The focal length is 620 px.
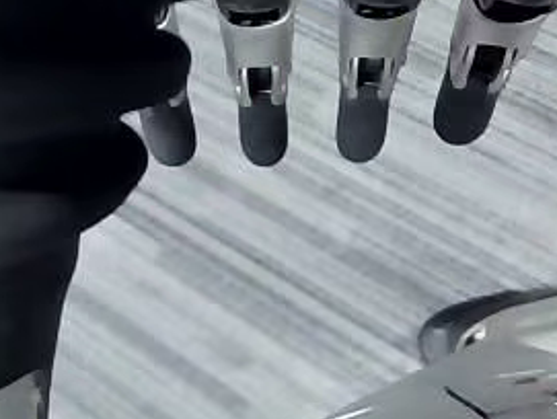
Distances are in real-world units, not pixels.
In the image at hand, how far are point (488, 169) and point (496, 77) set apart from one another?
439 mm

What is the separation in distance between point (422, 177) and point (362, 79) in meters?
0.45

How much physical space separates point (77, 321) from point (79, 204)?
2.253 ft

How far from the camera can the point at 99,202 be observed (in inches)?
2.50

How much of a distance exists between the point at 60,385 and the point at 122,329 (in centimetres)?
10.9

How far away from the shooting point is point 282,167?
2.121ft

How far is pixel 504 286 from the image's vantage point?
572 millimetres

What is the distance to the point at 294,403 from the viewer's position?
615 millimetres

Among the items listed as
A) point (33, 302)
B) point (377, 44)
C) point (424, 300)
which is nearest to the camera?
point (33, 302)

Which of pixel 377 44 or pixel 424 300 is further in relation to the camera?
pixel 424 300

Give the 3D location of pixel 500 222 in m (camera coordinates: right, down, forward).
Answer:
(0.205, 0.013, 0.578)

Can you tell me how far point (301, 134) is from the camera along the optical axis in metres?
0.65

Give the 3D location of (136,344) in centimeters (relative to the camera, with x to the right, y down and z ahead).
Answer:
(-15.6, 14.9, 67.0)

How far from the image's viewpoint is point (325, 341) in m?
0.61

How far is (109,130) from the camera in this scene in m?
0.06

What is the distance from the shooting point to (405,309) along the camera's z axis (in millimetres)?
599

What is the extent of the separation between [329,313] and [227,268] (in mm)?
118

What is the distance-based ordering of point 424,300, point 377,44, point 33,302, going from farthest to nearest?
point 424,300 > point 377,44 > point 33,302

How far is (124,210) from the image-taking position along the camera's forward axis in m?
0.69

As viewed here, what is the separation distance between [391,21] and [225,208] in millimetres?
507

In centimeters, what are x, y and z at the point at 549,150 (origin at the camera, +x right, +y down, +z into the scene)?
(24.4, -5.1, 57.2)

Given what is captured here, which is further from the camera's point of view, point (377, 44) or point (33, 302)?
point (377, 44)

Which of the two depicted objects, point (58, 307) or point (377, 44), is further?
point (377, 44)
